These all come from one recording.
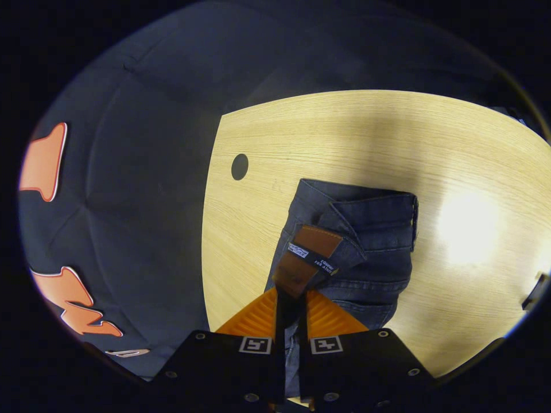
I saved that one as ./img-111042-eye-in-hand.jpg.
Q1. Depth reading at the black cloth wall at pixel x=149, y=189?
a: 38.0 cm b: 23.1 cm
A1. a

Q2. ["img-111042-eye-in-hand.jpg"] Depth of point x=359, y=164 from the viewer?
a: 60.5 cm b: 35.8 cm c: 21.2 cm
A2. c

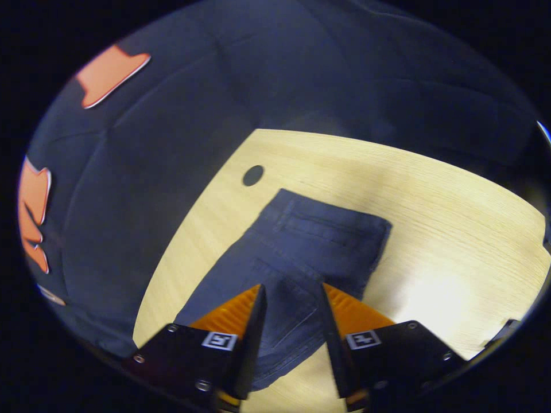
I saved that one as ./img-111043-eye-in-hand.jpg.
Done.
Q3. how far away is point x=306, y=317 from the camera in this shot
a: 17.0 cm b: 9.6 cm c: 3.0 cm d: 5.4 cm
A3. a

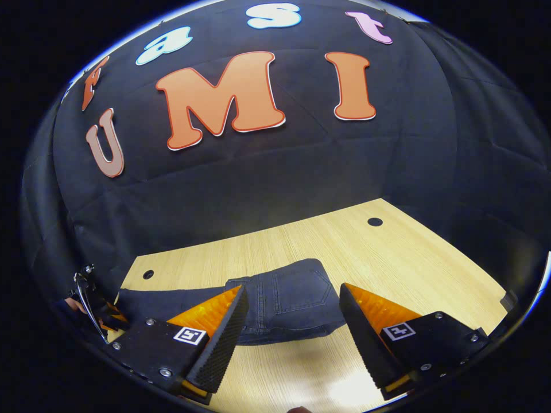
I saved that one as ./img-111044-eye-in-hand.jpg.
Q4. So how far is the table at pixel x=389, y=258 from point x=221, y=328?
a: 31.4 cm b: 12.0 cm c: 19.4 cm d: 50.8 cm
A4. d

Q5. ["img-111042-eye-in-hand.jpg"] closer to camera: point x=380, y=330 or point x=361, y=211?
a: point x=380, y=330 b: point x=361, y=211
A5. a

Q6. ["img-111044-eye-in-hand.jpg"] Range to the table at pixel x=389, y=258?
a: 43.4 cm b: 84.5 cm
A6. a

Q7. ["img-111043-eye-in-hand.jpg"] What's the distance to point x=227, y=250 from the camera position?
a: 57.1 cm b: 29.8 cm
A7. b

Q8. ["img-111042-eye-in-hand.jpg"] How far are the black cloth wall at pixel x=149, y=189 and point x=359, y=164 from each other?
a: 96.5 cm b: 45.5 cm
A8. b

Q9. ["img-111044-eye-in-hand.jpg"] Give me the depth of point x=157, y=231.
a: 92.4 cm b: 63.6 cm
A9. b

